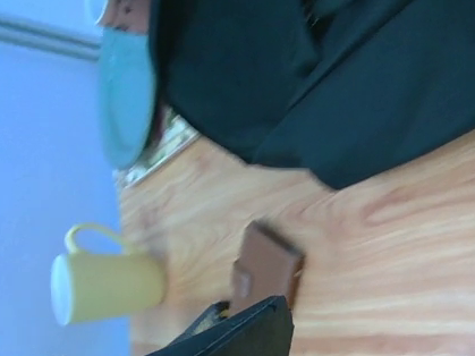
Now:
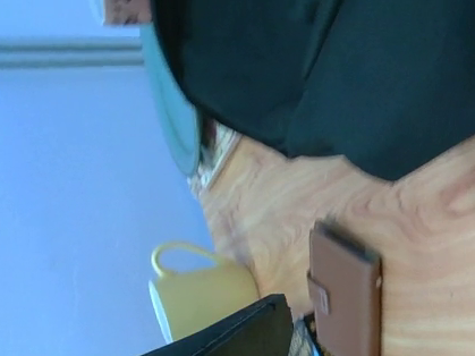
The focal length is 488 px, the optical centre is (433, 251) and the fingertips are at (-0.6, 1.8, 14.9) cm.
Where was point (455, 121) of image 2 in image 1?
[388, 155]
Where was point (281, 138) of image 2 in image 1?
[251, 147]
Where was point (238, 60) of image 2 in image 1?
[225, 84]
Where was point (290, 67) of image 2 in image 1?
[269, 98]
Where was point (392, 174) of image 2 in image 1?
[339, 184]
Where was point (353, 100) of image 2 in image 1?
[325, 128]
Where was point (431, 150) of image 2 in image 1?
[367, 172]
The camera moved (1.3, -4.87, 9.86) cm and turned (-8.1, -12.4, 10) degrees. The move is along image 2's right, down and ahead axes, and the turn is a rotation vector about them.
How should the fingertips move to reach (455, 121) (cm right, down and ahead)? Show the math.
Match in image 1: (388, 155)
Lens distortion: small
With the camera's turn undone = (388, 155) rotated by (8.1, 12.4, -10) degrees = (471, 81)
Parallax in y = 81 - 121 = -40 px
Pixels from centre = 81 - 251 = -170 px
Depth = (focal length · move down - pixels from centre · move ahead) / parallax = (488 · (-4.87) - (-170) · 9.86) / (-40) = (-2376.56 - (-1676.2)) / (-40) = -700.36 / (-40) = 17.5 cm
Right of the camera = (x - centre x) · depth / focal length = (455 - 433) · 17.5 / 488 = 0.8 cm
Down from the camera = (y - centre y) · depth / focal length = (121 - 251) · 17.5 / 488 = -4.7 cm
From the fingertips = (right, down, depth) - fingertips = (0.8, -4.7, 17.5) - (-0.6, 1.8, 14.9) = (1.4, -6.5, 2.6) cm
If I closed now, would that point be between the fingertips? no
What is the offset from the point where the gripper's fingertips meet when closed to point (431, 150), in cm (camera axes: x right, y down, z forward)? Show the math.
Match in image 1: (367, 172)
Lens distortion: small
With the camera's turn undone = (367, 172) rotated by (8.1, 12.4, -10) degrees = (453, 104)
Parallax in y = 104 - 150 = -46 px
Pixels from centre = 104 - 251 = -147 px
Depth = (focal length · move down - pixels from centre · move ahead) / parallax = (488 · (-4.87) - (-147) · 9.86) / (-46) = (-2376.56 - (-1449.42)) / (-46) = -927.14 / (-46) = 20.2 cm
Right of the camera = (x - centre x) · depth / focal length = (431 - 433) · 20.2 / 488 = -0.1 cm
Down from the camera = (y - centre y) · depth / focal length = (150 - 251) · 20.2 / 488 = -4.2 cm
From the fingertips = (right, down, depth) - fingertips = (-0.1, -4.2, 20.2) - (-0.6, 1.8, 14.9) = (0.5, -6.0, 5.3) cm
If I closed now, would that point be between the fingertips? no
